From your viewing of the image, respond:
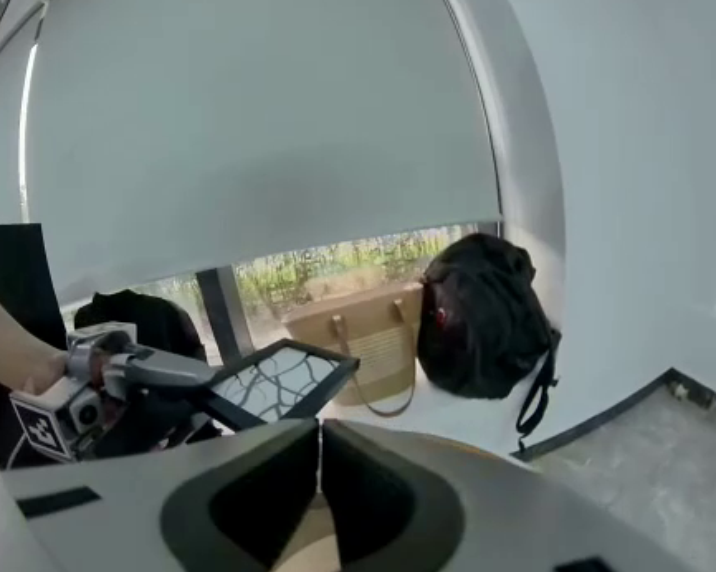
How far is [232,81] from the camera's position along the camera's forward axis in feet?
1.37

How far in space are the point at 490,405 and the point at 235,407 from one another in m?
0.53

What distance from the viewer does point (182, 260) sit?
0.48m

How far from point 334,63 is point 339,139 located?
0.607 feet

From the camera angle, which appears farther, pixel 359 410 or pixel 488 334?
pixel 359 410

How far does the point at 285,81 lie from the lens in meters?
0.43

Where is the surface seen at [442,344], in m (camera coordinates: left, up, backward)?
(-0.152, -0.104, -0.435)

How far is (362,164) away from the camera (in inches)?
19.58

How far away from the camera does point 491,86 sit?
0.46 meters

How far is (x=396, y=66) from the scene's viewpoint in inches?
18.05

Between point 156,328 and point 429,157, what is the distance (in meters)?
0.64

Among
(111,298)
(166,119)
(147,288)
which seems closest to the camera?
(111,298)

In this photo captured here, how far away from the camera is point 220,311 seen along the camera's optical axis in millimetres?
541

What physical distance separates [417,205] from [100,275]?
31.96 inches

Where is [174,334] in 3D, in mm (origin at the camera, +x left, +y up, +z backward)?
(335, -90, -379)

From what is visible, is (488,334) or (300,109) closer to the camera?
(488,334)

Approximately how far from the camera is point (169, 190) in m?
0.45

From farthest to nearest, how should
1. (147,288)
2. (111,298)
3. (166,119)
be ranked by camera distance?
(147,288), (166,119), (111,298)

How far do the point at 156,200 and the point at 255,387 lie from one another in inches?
21.32

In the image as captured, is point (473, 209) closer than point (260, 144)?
No

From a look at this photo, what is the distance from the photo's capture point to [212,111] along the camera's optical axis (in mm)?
425

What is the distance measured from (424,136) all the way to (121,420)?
663mm

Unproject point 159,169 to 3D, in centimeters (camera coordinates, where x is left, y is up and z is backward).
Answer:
(44.2, 27.2, -43.0)
